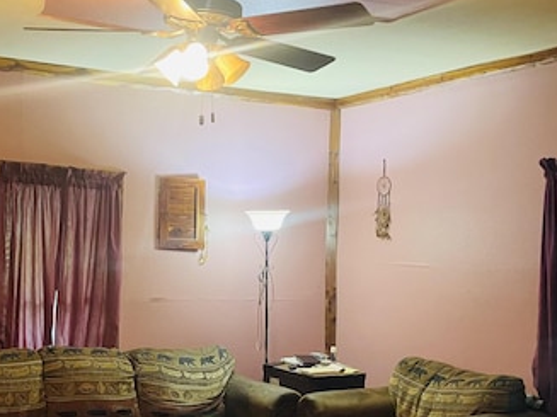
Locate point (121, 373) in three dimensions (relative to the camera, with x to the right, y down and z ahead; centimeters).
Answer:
(-92, 98, 476)

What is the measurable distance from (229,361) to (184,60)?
2554 millimetres

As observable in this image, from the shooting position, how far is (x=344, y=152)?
6.13 meters

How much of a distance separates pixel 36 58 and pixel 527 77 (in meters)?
2.83

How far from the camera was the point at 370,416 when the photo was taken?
4.77 m

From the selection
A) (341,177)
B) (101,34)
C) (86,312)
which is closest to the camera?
(101,34)

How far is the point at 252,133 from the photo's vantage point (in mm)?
5847

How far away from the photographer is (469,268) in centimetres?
509

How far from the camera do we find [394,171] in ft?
18.6

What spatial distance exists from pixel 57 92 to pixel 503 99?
2.66 meters

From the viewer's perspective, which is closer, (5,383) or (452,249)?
(5,383)

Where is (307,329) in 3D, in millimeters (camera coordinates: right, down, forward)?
(207, 889, 6077)

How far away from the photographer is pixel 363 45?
14.8 ft

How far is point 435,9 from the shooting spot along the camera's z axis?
3.87 metres

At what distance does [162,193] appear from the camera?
17.7ft

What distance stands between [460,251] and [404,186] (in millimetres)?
655

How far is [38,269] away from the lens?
4.84m

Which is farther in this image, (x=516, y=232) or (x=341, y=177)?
(x=341, y=177)

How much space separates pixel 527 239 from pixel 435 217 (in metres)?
0.71

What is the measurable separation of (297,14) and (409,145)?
2686mm

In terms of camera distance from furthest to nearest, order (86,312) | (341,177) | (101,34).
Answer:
1. (341,177)
2. (86,312)
3. (101,34)

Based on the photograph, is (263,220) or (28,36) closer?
(28,36)

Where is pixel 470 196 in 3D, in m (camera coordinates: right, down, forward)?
(1.14, -0.07, 5.10)
